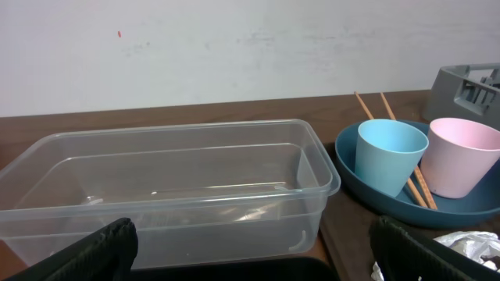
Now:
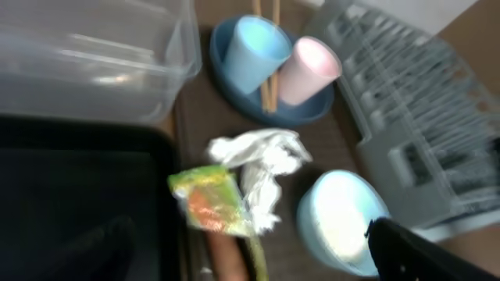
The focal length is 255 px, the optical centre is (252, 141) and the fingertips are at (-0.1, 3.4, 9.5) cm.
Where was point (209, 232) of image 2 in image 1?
out of view
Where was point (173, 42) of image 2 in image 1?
[301, 167]
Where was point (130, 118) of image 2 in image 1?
[279, 251]
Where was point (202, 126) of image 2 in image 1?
[356, 246]
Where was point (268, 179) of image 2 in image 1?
out of view
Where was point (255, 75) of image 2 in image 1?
[397, 174]
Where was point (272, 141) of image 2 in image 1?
[465, 251]
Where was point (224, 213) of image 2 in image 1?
out of view
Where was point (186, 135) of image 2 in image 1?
[341, 260]
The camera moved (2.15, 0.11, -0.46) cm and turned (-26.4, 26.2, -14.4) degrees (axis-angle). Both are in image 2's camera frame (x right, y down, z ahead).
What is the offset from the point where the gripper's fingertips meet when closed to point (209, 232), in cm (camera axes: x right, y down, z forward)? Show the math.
Match in image 1: out of view, so can't triangulate
Estimated depth ≈ 24.1 cm
Right of the camera = (x - centre x) · depth / focal length = (209 - 252) · 24.1 / 255 = -4.1 cm
Down from the camera = (y - centre y) · depth / focal length = (232 - 141) · 24.1 / 255 = 8.6 cm
From the fingertips = (right, down, depth) - fingertips = (-4.1, 8.6, 24.1) - (-0.1, 3.4, 9.5) = (-4.0, 5.2, 14.6) cm
Between the fingers? no
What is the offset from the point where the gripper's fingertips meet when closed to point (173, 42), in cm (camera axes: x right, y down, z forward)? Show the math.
Match in image 1: (301, 167)
Lens distortion: small, but the point shifts too little to triangulate reliably
Estimated depth ≈ 29.2 cm
Right of the camera = (x - centre x) · depth / focal length = (173 - 252) · 29.2 / 255 = -9.0 cm
Down from the camera = (y - centre y) · depth / focal length = (42 - 141) · 29.2 / 255 = -11.3 cm
From the fingertips = (right, down, depth) - fingertips = (-9.0, -11.3, 29.2) - (-0.1, 3.4, 9.5) = (-8.9, -14.7, 19.7) cm
Between the fingers? no
